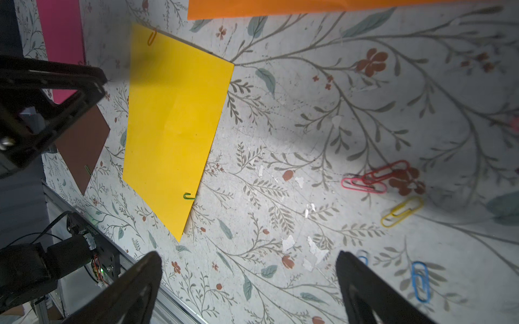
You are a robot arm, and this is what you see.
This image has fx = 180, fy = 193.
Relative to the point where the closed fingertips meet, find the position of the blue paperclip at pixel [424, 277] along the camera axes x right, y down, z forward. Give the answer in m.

(0.116, 0.024, 0.027)

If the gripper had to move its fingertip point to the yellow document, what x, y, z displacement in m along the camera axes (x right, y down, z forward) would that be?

(-0.079, -0.133, 0.103)

